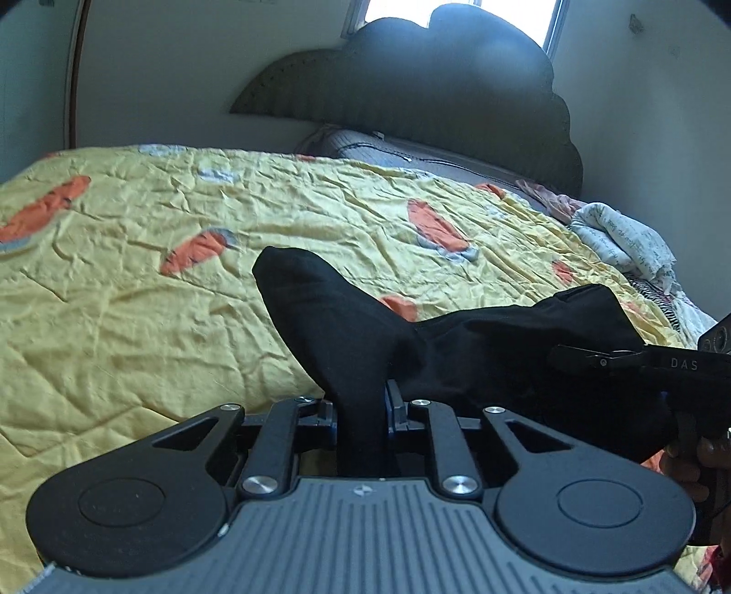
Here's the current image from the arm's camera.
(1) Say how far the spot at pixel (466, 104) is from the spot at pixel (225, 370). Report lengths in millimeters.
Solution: Just about 1607 mm.
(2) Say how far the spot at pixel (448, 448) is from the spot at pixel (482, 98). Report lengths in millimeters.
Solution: Just about 1716 mm.
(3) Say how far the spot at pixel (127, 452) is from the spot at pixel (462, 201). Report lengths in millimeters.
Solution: Just about 745 mm.
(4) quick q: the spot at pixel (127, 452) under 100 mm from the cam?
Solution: yes
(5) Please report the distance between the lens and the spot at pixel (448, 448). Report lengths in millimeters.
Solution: Approximately 74 mm.
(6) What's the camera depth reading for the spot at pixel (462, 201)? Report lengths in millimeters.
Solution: Close to 700 mm.
